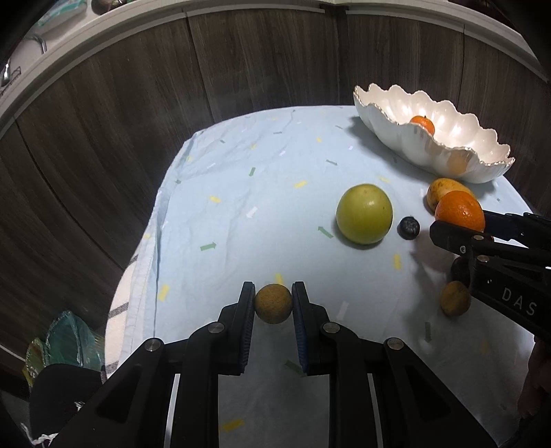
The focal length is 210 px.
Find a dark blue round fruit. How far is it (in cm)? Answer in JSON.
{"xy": [409, 227], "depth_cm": 16.0}
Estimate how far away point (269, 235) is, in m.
0.182
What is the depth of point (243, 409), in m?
0.097
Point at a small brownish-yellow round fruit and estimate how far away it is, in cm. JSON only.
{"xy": [273, 303], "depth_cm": 10.5}
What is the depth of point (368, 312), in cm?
13.0
